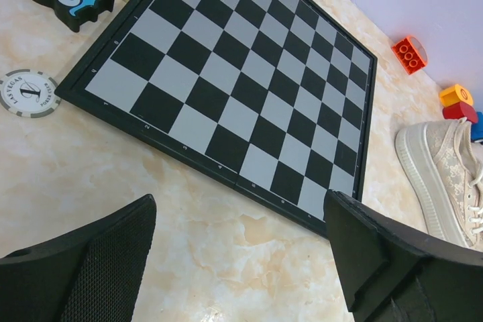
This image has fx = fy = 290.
Q1. Moving a pointer rightward across the image, is the poker chip near 27,92 reached after the shoe?
A1. no

Q2. Which side of the image is free of the poker chip near 27,92, left or right?
A2. right

Q3. If I slice the image with a vertical cut through the gripper, which piece, right or left, would contain the shoe?
A3. right

Q4. In 'the poker chip near 27,92 is ___ the camera than the shoe', which phrase, closer to or farther from, would make the sentence right?
A4. closer to

Q5. Assuming identical actual sizes, which would cover fewer pixels: the poker chip near 27,92 or the shoe?
A5. the shoe

